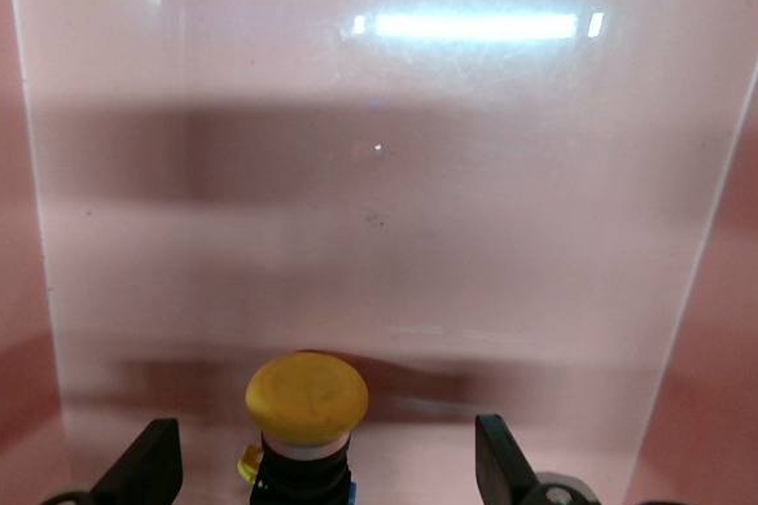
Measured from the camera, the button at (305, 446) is 154 mm away.
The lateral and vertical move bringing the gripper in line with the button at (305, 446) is 7 mm to the left and 1 mm down.
